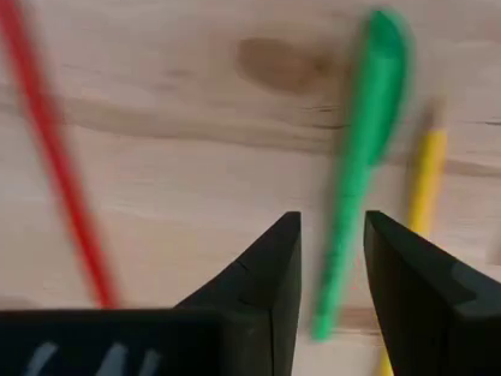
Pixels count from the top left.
L/R offset to the yellow pencil at pixel (x=424, y=178) from the tips?
Options: right 3.6 cm | left 3.6 cm
right 3.6 cm
L/R offset to the green pen at pixel (x=365, y=148) from the tips?
Right 1.2 cm
In the wrist cam, what up/down offset separates the end effector's pointing axis from the green pen at pixel (x=365, y=148)?
Up 1.3 cm
Distance the end effector must still advance to draw level with the green pen at pixel (x=365, y=148)?
Options: 0.4 cm | 0.8 cm | 1.6 cm | 3.3 cm
3.3 cm
What is the remaining forward travel for the fingers to reach the yellow pencil at pixel (x=424, y=178)?
Options: 8.1 cm | 3.9 cm | 11.6 cm | 5.6 cm
3.9 cm
